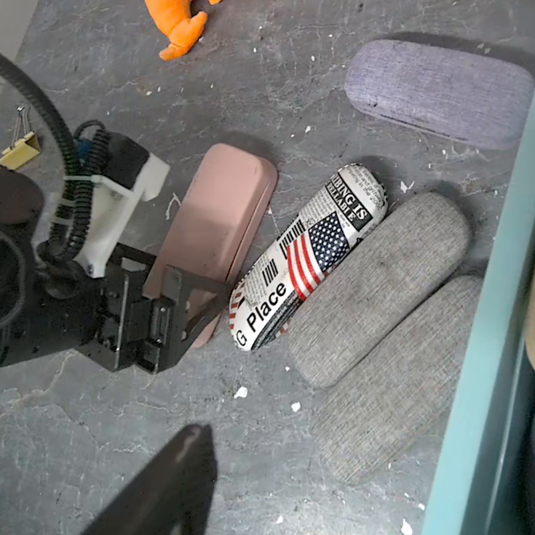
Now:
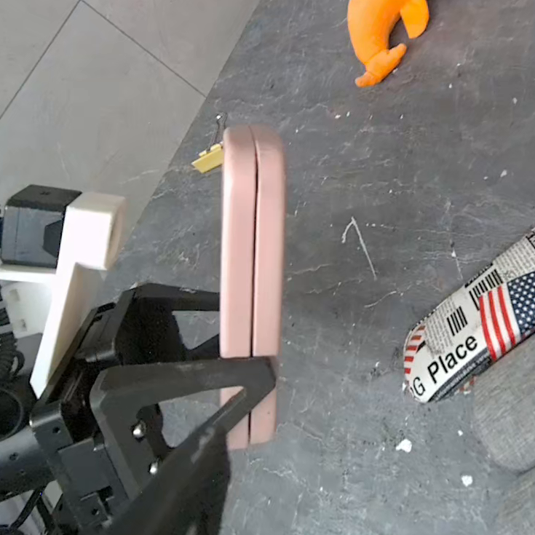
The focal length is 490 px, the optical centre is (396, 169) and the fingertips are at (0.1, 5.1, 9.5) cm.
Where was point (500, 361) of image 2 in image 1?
[308, 299]
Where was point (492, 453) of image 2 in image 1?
[307, 378]
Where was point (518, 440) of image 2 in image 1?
[325, 361]
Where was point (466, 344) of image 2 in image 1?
[277, 291]
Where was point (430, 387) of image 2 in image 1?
[250, 336]
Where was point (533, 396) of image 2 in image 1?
[333, 322]
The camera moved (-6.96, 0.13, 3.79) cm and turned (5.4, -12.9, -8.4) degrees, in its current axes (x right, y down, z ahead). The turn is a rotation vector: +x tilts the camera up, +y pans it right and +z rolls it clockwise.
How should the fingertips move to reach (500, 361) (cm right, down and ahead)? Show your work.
In image 1: (308, 299)
Lens distortion: small
Corrected for the turn = (308, 299) rotated by (-5.4, 12.9, 8.4) degrees = (396, 340)
Shift in x = 396 - 500 = -104 px
Pixels from centre = 396 - 396 = 0 px
Depth = (focal length · move right - pixels from centre · move ahead) / shift = (490 · (-6.96) - 0 · 3.79) / (-104) = (-3410.4 - 0) / (-104) = -3410.4 / (-104) = 32.8 cm
Right of the camera ≈ 7.0 cm
Down from the camera ≈ 12.0 cm
Offset = (right, down, depth) - fingertips = (7.0, 12.0, 32.8) - (0.1, 5.1, 9.5) = (6.9, 6.9, 23.3) cm
Between the fingers? no
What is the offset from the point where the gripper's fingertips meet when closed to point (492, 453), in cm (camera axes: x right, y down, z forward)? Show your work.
In image 1: (307, 378)
Lens distortion: small
Corrected for the turn = (307, 378) rotated by (-5.4, 12.9, 8.4) degrees = (383, 422)
Shift in x = 383 - 492 = -109 px
Pixels from centre = 383 - 396 = -13 px
Depth = (focal length · move right - pixels from centre · move ahead) / shift = (490 · (-6.96) - (-13) · 3.79) / (-109) = (-3410.4 - (-49.27)) / (-109) = -3361.13 / (-109) = 30.8 cm
Right of the camera ≈ 6.1 cm
Down from the camera ≈ 16.6 cm
Offset = (right, down, depth) - fingertips = (6.1, 16.6, 30.8) - (0.1, 5.1, 9.5) = (6.0, 11.5, 21.3) cm
Between the fingers? no
